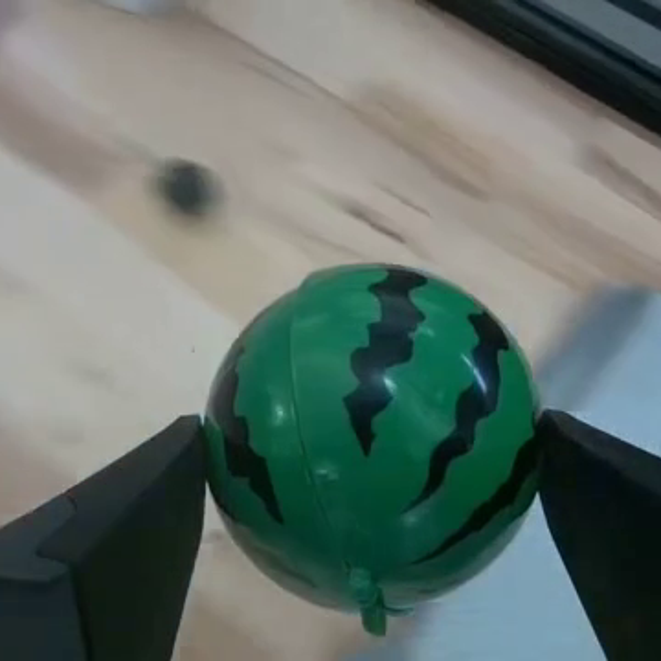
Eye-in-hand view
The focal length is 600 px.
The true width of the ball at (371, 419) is 57 mm.
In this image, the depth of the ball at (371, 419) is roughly 85 mm.
